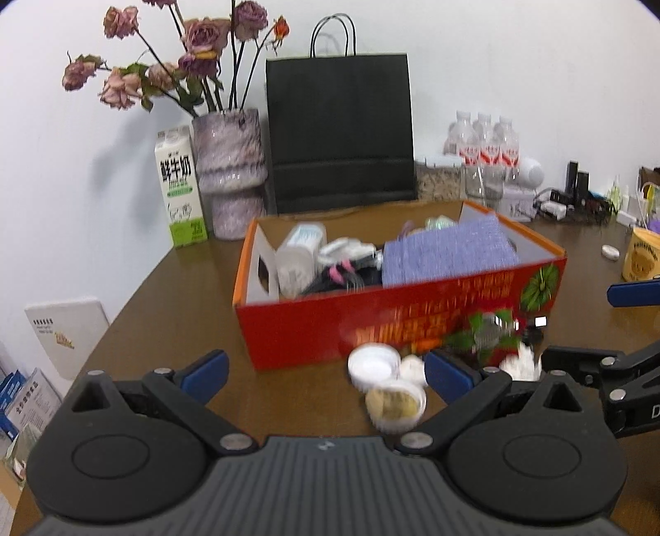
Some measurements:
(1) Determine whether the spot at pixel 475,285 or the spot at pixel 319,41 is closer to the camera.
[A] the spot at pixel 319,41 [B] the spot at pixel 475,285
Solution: [B] the spot at pixel 475,285
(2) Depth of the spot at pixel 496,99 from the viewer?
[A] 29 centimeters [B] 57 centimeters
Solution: [B] 57 centimeters
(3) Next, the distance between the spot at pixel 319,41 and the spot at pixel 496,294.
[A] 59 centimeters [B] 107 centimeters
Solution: [A] 59 centimeters
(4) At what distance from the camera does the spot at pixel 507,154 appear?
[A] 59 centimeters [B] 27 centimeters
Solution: [A] 59 centimeters
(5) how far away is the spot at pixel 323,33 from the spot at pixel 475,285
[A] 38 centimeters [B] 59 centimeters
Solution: [B] 59 centimeters
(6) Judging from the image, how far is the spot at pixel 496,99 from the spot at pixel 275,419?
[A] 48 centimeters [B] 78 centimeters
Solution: [B] 78 centimeters
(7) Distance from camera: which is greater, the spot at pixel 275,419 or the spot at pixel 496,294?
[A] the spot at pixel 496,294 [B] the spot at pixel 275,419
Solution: [A] the spot at pixel 496,294
